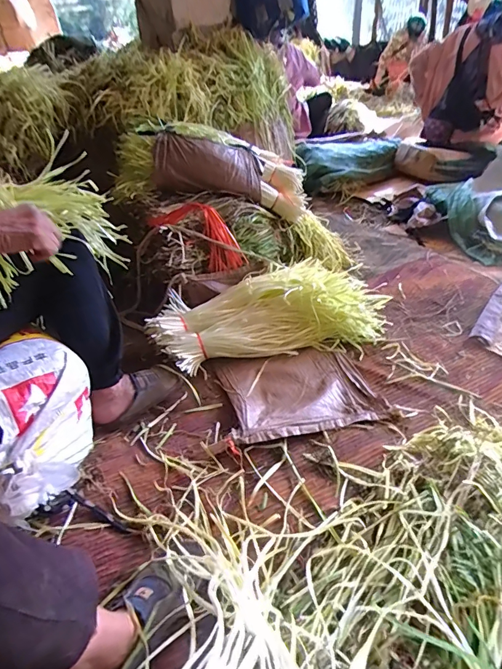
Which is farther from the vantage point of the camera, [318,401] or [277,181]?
[277,181]

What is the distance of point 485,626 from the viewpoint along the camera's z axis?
18.79 inches

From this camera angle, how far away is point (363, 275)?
1461 mm

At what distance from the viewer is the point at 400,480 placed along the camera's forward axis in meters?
0.745

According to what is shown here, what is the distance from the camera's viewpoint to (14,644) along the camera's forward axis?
14.74 inches

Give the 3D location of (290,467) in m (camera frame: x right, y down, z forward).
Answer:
(0.079, 0.263, 0.812)

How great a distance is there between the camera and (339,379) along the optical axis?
1003 millimetres

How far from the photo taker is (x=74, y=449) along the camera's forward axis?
0.794m

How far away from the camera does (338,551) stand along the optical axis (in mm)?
658

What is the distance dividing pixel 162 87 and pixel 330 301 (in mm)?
1031

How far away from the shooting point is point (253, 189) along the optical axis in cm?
129.6

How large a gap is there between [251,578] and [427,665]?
225 mm

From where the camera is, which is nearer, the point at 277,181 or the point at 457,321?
the point at 457,321

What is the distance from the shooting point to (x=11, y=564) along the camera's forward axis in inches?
14.98

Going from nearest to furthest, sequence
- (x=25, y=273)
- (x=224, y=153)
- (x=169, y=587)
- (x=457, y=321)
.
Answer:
1. (x=169, y=587)
2. (x=25, y=273)
3. (x=457, y=321)
4. (x=224, y=153)

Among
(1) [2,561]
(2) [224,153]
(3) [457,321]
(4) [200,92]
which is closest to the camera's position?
(1) [2,561]

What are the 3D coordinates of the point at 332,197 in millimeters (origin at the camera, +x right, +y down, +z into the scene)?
(432, -726, 2169)

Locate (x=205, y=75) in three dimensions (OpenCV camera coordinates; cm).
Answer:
(-17.0, -97.3, 153.5)

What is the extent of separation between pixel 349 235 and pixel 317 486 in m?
1.163

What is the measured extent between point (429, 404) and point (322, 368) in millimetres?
260

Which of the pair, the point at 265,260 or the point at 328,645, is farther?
the point at 265,260

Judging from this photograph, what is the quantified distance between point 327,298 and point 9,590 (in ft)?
2.914

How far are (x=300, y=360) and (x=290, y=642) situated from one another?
62.7 cm
